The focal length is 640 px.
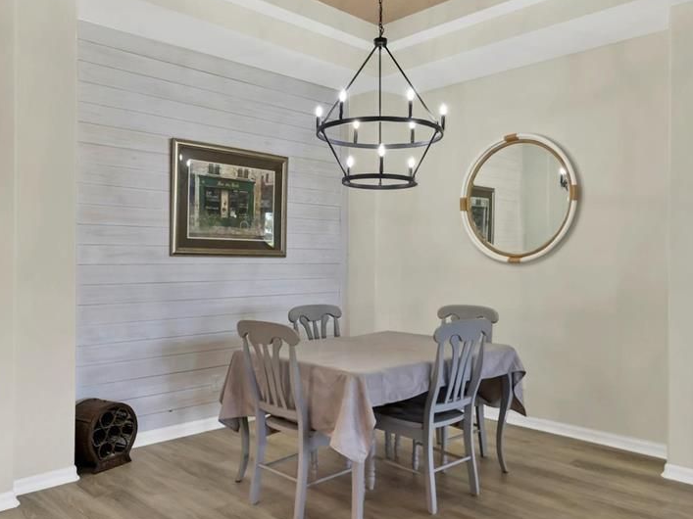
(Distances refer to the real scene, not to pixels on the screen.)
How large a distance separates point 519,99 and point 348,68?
1.26 m

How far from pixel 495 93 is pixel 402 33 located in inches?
32.2

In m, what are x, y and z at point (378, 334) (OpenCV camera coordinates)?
(0.21, 0.49, 4.15)

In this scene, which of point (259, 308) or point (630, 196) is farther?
point (259, 308)

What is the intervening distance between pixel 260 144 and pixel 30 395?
7.81ft

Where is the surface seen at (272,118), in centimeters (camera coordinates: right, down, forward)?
(-57, -107, 489)

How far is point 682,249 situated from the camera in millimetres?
3506

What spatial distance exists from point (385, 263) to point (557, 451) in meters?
2.06

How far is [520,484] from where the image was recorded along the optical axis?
3460 mm

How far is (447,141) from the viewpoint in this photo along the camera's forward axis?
5.05 m

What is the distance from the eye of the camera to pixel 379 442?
4298mm

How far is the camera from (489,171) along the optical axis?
4.78 metres

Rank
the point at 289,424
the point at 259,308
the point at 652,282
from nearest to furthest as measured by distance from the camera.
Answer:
the point at 289,424 → the point at 652,282 → the point at 259,308

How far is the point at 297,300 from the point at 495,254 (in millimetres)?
1593

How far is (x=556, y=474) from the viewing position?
3613 millimetres

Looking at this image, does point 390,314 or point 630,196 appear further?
point 390,314

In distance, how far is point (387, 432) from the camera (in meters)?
3.40

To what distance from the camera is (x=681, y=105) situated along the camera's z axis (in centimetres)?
350

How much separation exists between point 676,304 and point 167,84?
11.3 feet

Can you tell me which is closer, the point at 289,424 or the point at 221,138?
the point at 289,424

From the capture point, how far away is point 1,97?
312 cm

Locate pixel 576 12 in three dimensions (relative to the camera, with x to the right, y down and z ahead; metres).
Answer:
(1.34, -1.44, 3.73)

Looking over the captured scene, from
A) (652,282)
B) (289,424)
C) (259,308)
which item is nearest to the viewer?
(289,424)
